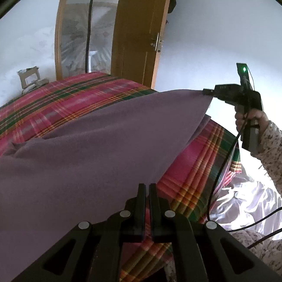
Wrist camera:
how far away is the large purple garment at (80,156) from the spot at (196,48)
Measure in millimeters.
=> About 1320 mm.
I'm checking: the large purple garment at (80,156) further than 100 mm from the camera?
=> Yes.
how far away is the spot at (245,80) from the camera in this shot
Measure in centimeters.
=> About 21.2 cm.
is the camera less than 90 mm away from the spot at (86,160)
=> No.
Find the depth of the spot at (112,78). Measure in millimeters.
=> About 540 mm.
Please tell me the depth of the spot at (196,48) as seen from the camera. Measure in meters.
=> About 0.948 m.
